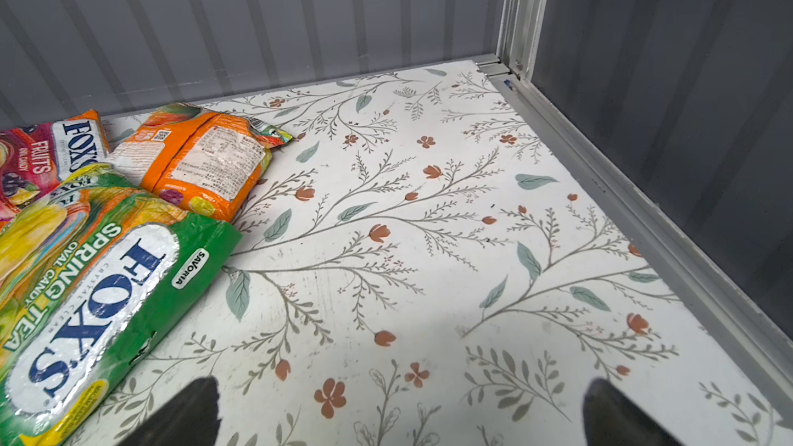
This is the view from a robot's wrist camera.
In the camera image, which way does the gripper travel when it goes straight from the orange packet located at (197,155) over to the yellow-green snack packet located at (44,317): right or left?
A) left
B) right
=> A)
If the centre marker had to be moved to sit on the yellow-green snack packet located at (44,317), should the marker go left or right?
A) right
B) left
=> B)
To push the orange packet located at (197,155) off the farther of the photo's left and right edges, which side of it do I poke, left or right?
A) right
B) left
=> B)
